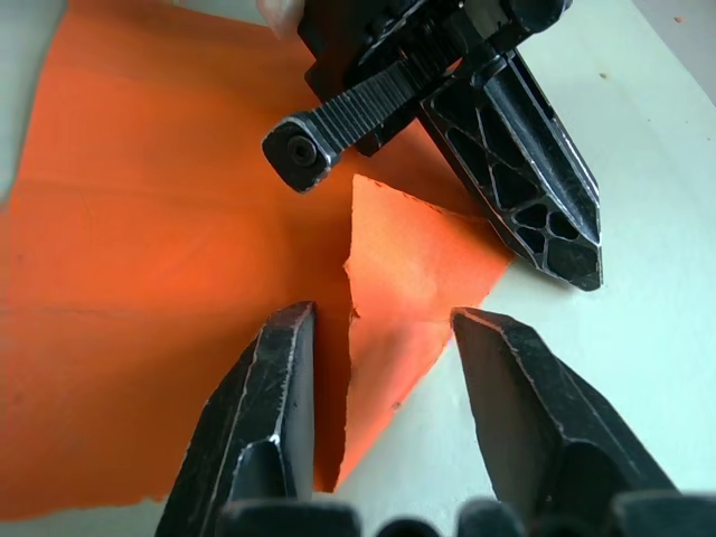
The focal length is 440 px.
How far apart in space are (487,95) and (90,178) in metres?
0.100

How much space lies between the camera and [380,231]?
0.116 m

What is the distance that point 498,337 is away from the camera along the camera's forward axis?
0.078 meters

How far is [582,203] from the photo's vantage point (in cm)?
12.1

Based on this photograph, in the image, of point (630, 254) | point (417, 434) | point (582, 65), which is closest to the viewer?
point (417, 434)

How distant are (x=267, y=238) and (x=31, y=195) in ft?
0.181

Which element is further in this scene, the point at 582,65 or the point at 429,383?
the point at 582,65

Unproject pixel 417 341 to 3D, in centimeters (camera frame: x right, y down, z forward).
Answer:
(1.4, 1.8, 10.5)

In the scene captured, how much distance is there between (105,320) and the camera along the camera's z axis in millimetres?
94

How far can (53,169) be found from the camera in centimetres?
10.5

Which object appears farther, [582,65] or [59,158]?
[582,65]

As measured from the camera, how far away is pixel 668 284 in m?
0.152

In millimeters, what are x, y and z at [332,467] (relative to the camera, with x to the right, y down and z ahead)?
(-5, 41, 90)

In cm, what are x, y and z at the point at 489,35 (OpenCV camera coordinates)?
(3.0, -5.3, 9.9)

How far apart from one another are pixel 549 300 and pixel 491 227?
1.12 inches

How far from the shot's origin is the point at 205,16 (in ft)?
0.464

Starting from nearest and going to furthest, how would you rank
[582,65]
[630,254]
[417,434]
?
[417,434] < [630,254] < [582,65]

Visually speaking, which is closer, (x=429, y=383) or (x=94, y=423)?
(x=94, y=423)

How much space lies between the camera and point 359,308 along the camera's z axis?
0.104m

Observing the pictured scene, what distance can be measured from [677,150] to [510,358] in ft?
0.589

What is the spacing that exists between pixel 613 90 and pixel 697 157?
0.048m

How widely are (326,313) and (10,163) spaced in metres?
0.084

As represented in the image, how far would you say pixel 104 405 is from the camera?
0.285 feet
